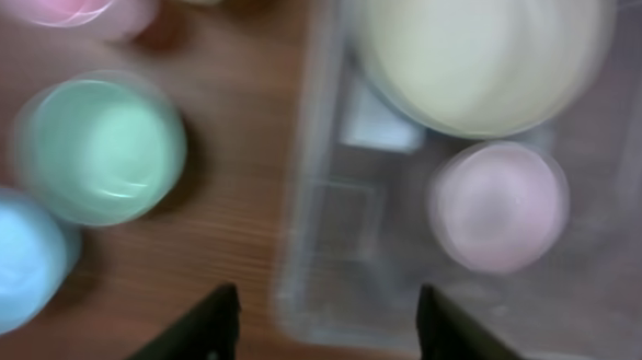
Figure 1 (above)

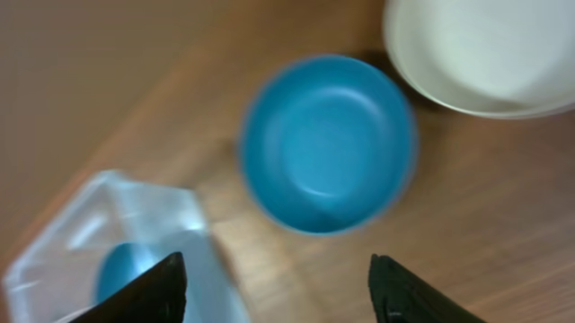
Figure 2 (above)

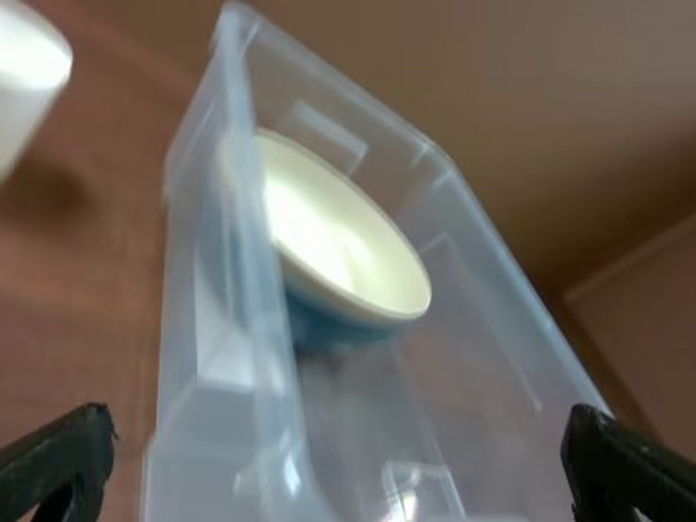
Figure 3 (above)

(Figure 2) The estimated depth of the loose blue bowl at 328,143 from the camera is 36.9 centimeters.
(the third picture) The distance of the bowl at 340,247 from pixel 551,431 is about 22.3 centimeters.
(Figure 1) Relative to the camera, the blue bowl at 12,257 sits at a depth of 34.7 centimeters.
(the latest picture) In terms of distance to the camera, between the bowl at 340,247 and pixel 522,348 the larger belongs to the bowl at 340,247.
